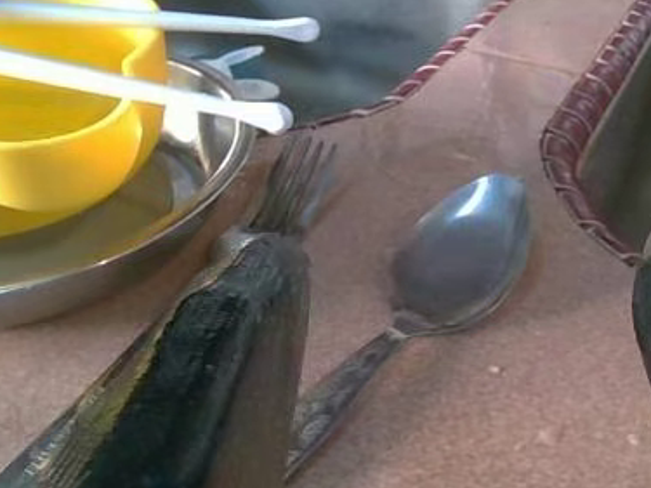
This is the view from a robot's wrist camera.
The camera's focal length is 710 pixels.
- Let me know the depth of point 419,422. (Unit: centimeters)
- 17 cm
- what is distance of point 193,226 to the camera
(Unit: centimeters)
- 20 cm
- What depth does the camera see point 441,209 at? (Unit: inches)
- 8 in
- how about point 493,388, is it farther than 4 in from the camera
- Yes
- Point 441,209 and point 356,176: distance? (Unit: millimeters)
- 65 mm
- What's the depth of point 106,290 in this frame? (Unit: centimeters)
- 20 cm
